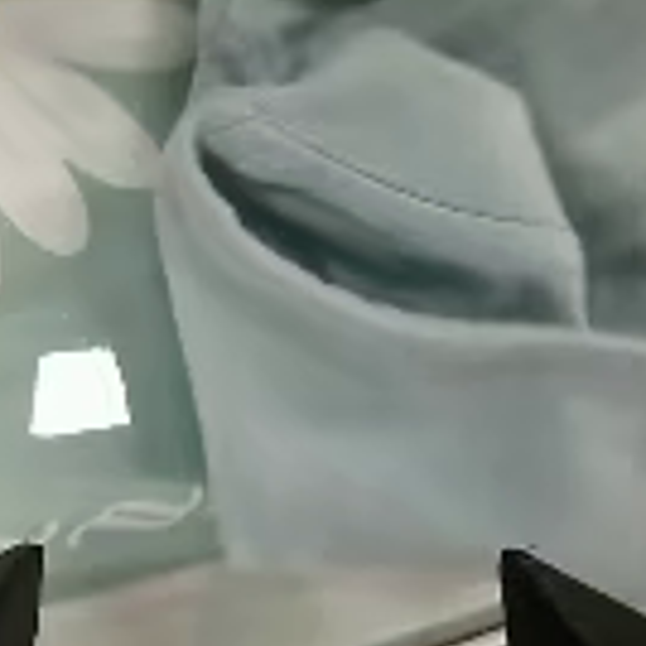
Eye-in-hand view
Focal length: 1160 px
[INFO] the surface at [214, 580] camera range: 28 centimetres.
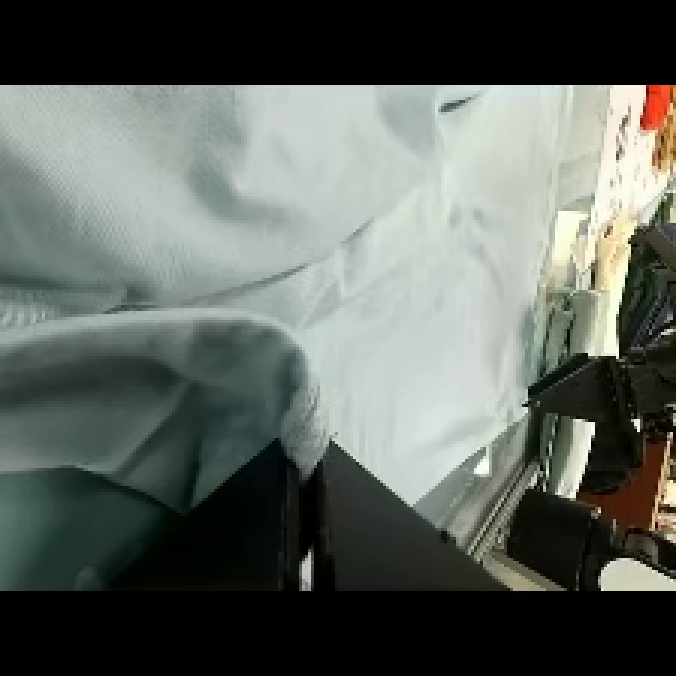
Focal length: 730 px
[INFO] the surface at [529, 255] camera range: 63 centimetres.
